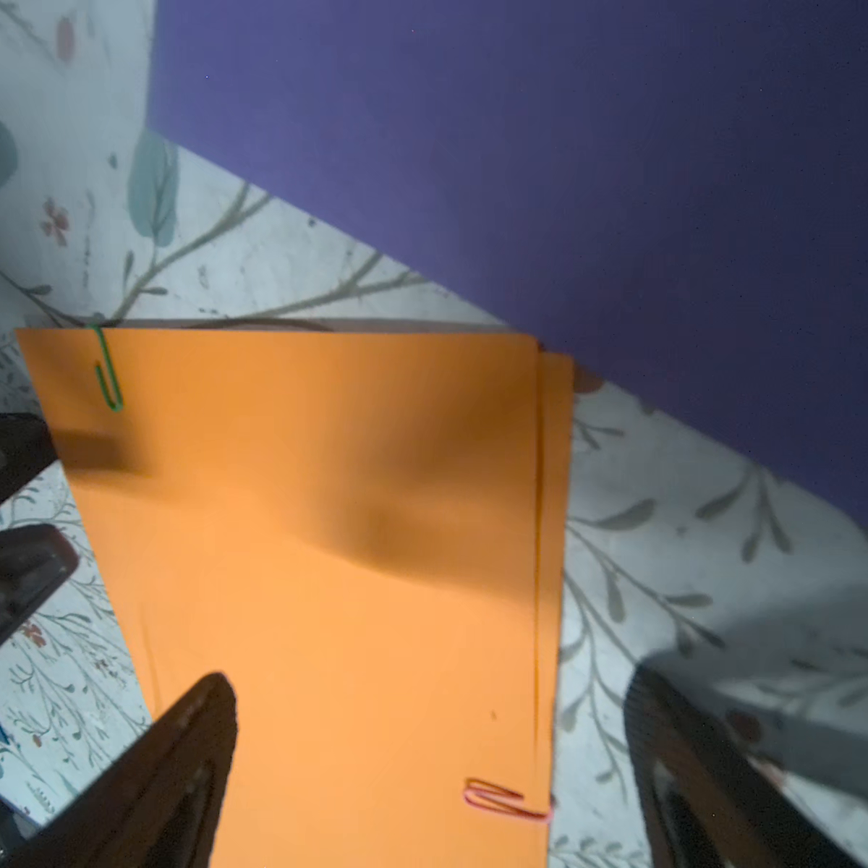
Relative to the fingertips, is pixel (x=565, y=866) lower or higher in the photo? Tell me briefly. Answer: Pixel (x=565, y=866) is lower in the photo.
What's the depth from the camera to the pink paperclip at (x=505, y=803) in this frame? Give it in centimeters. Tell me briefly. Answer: Roughly 12.0 centimetres.
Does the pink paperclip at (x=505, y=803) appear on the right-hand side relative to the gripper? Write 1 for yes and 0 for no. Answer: 1
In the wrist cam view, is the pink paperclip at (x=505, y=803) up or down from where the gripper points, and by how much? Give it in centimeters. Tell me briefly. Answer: About 4.3 centimetres down.
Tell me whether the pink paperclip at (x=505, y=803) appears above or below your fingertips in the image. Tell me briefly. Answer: The pink paperclip at (x=505, y=803) appears below the fingertips in the image.
